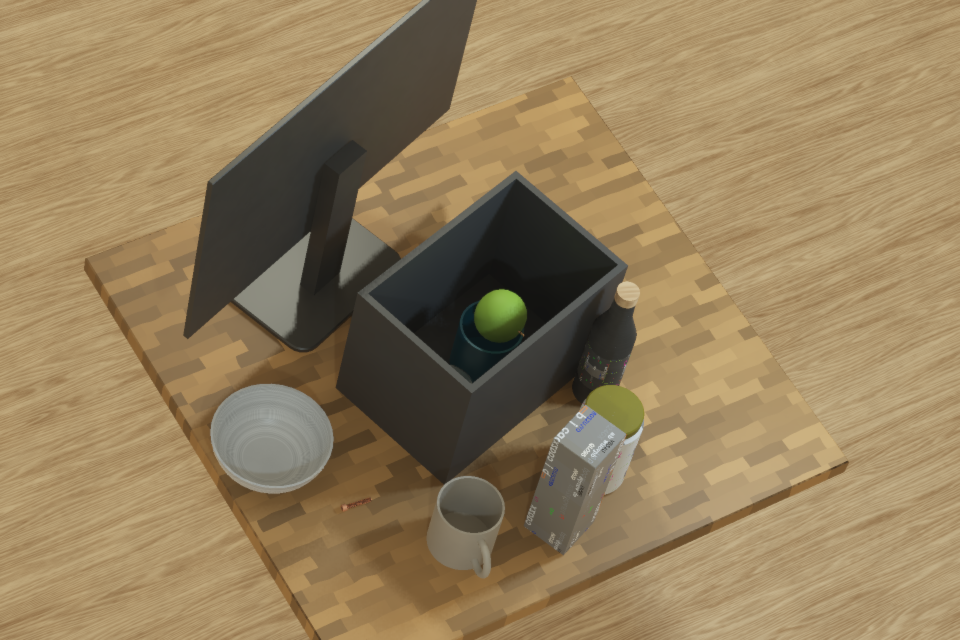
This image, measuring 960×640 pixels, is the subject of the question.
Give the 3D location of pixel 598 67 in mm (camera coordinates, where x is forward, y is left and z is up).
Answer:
(5653, -207, 440)

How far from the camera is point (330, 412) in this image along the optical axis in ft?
13.930

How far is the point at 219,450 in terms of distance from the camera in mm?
4152

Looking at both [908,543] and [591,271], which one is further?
[908,543]

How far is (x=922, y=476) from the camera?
5.275 metres

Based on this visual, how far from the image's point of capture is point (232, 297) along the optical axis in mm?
4158

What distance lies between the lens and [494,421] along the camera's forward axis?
4191 millimetres

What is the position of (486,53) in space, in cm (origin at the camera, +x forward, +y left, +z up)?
(562.9, -1.1, 46.3)

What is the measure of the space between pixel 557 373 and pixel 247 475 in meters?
0.433

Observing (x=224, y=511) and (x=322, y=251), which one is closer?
(x=322, y=251)

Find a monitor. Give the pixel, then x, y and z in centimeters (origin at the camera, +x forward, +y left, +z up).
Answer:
(312,179), at (412.6, 21.3, 17.9)

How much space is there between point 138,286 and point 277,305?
0.186 metres

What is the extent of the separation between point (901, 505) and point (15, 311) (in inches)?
57.37

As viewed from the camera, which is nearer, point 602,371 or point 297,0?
point 602,371

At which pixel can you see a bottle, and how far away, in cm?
(608, 344), 420.2 cm

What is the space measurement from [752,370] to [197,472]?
3.467 ft

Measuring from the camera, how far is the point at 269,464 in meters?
4.180

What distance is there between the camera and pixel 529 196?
4238mm

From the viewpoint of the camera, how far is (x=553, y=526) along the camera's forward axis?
4.150 m
